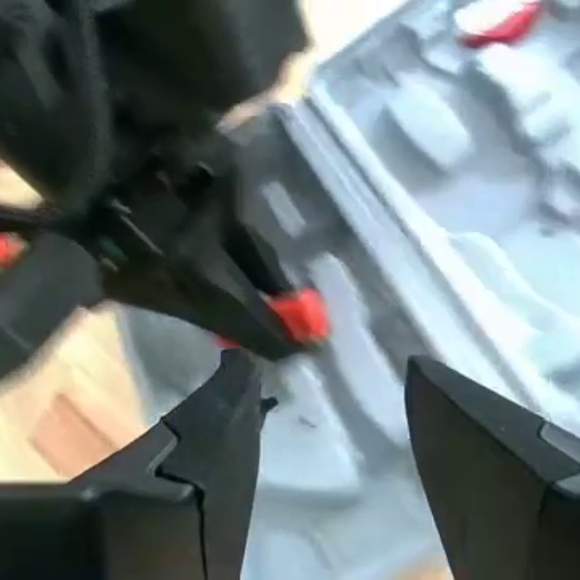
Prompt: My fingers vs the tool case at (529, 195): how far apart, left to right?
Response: 0.09 m right

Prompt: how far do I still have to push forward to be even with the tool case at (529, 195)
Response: 0.12 m

